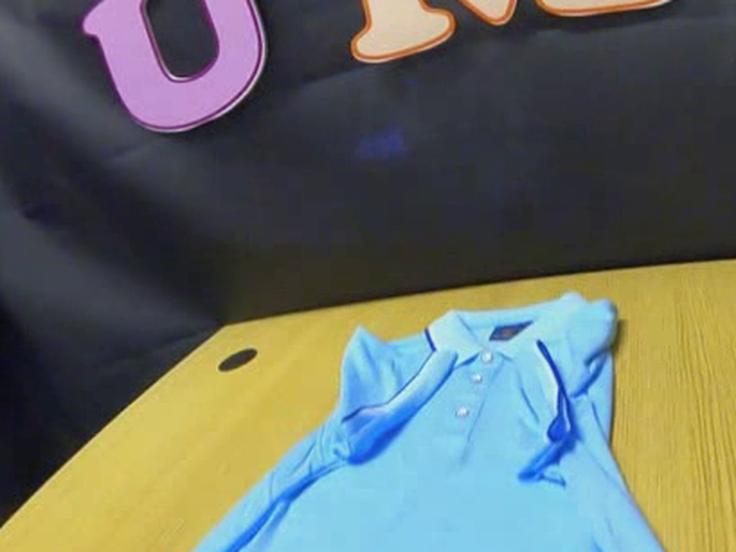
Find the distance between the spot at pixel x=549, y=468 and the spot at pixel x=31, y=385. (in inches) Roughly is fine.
It's about 32 inches.

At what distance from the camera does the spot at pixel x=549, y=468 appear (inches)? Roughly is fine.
Estimated at 13 inches.

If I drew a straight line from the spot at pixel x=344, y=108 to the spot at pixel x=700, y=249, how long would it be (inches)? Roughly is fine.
The distance is about 17 inches.

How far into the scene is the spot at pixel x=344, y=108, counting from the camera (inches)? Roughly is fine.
The depth is 26 inches.

